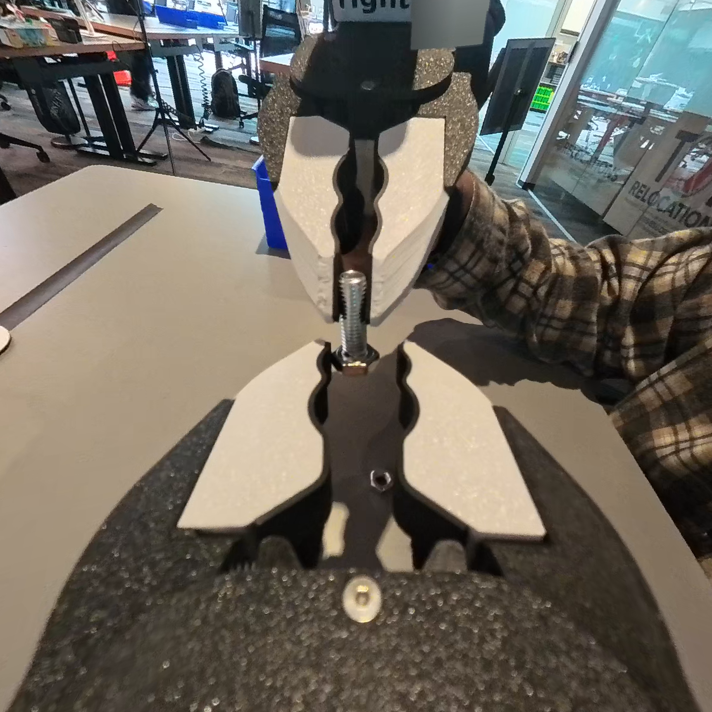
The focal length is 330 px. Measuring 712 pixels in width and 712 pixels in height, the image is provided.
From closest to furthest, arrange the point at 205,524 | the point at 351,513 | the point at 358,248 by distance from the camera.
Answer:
1. the point at 205,524
2. the point at 358,248
3. the point at 351,513

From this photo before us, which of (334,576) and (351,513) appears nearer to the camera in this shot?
(334,576)

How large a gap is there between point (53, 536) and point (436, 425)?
0.247 meters

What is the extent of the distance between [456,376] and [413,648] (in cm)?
7.4

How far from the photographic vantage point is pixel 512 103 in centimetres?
143.5

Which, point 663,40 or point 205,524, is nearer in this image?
point 205,524

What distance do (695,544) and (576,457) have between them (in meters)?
0.102

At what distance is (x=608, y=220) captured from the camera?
2730 millimetres

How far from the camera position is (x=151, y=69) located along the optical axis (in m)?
2.348

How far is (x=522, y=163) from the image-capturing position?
4.363 m

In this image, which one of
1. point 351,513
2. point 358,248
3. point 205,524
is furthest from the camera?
point 351,513

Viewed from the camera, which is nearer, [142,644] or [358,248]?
[142,644]

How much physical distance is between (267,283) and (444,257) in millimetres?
245

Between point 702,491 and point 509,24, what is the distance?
6009 millimetres

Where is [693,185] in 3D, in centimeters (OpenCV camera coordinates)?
(211.3, -105.7, 205.6)

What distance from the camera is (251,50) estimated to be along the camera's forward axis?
3533 millimetres

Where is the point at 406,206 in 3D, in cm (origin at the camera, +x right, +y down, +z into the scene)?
(1.9, -5.3, 12.2)

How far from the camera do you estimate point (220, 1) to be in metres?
4.134

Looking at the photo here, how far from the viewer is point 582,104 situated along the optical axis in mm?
3097

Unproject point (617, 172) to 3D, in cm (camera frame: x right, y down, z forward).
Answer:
(213.2, -147.2, 269.6)

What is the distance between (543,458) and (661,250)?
35.5cm

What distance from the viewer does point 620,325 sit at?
320 mm

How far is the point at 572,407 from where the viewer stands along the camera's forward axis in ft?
1.086
